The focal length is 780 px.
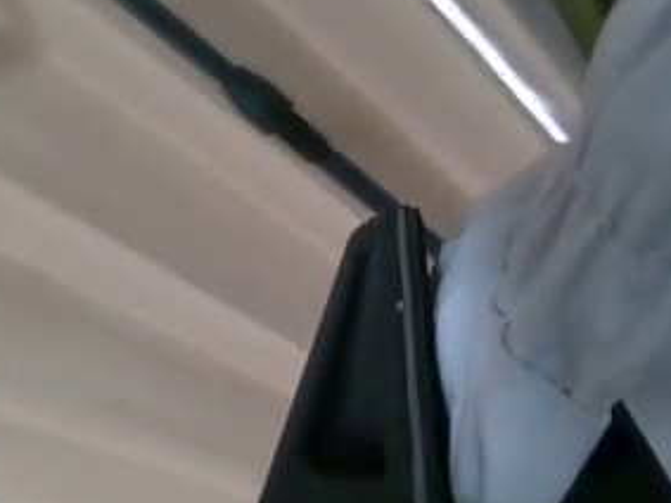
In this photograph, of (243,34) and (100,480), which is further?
(100,480)

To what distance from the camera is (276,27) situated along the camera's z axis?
2.460 ft

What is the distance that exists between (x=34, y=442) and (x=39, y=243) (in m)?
0.283

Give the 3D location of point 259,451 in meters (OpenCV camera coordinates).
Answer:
(-0.106, 0.279, 1.082)

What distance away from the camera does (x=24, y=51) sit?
687 millimetres

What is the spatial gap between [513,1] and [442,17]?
0.230 ft

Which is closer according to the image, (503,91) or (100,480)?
(503,91)

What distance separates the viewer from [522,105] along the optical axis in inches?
32.53

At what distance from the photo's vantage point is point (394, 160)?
86.9 cm

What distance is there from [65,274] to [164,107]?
0.209 m

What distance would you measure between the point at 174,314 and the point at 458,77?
405mm

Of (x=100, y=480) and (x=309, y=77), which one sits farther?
(x=100, y=480)

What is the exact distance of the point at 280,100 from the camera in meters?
0.560

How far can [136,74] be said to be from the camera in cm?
73.2

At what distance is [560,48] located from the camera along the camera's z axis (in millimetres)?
790

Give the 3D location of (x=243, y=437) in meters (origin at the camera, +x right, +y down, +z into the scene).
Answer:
(-0.125, 0.252, 1.053)

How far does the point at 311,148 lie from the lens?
0.586 metres

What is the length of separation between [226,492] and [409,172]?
537mm

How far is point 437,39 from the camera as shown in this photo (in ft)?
2.477

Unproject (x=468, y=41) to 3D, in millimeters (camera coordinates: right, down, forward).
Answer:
(129, -205, 758)

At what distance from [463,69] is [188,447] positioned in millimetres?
594
